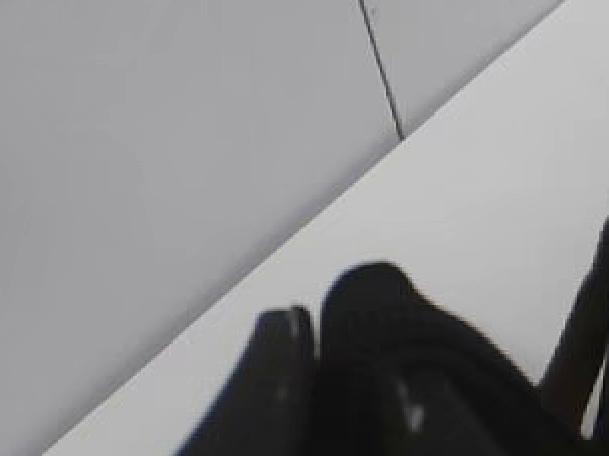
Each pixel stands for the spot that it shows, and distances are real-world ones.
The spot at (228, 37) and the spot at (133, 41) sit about 5.6 centimetres from each other.
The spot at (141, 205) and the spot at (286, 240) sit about 10.4 centimetres from each other.
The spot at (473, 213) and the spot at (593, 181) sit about 6.6 centimetres from each other.
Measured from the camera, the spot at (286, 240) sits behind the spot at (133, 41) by 10.5 centimetres.
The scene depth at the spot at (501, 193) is 54.1 centimetres.
